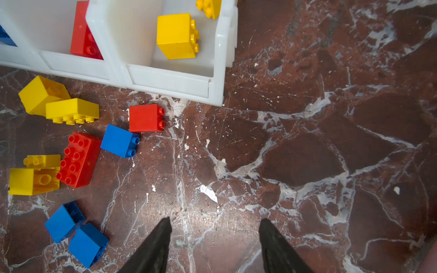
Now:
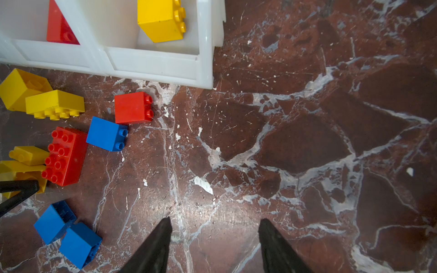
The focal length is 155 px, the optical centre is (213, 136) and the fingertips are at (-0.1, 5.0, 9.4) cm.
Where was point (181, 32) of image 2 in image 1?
[194, 52]
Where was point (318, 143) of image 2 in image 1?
[315, 160]
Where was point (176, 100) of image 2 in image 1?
[186, 112]
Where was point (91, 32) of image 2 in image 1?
[116, 50]
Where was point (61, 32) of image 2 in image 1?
[84, 45]
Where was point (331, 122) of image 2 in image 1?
[328, 141]
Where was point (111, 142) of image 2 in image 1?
[124, 149]
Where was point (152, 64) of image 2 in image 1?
[168, 82]
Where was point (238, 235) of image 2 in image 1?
[239, 242]
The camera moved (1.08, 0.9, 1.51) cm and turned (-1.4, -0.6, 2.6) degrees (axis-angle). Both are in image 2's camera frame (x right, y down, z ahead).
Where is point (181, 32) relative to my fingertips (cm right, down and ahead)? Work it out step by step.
Match in image 1: (194, 52)
Lens distortion: small
Corrected for the turn = (194, 52) rotated by (1.4, 0.6, -2.6) degrees = (191, 48)
Parallax in y = 48 - 32 = 16 px
Pixels from centre = 48 - 136 = -88 px
Depth = (focal length * move down - pixels from centre * move ahead) / parallax = (155 * 0.9 - (-88) * 1.51) / 16 = (139.5 - (-132.88)) / 16 = 272.38 / 16 = 17.0 cm
Right of the camera: about -3.5 cm
Down from the camera: about -10.7 cm
From the fingertips = (right, down, depth) - fingertips = (-3.5, -10.7, 17.0) - (-0.1, 5.0, 9.4) = (-3.4, -15.7, 7.6) cm
If I closed now, would that point be between the fingertips? no
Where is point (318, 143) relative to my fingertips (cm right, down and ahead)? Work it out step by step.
Match in image 1: (315, 160)
Lens distortion: small
Corrected for the turn = (315, 160) rotated by (1.4, 0.6, -2.6) degrees = (318, 152)
Parallax in y = 152 - 143 = 9 px, too small to triangulate
Estimated depth: about 16.0 cm
Right of the camera = (x - centre x) * depth / focal length = (318 - 213) * 16.0 / 155 = 10.8 cm
Down from the camera = (y - centre y) * depth / focal length = (143 - 136) * 16.0 / 155 = 0.7 cm
From the fingertips = (right, down, depth) - fingertips = (10.8, 0.7, 16.0) - (-0.1, 5.0, 9.4) = (10.9, -4.3, 6.6) cm
If I closed now, would that point be between the fingertips? no
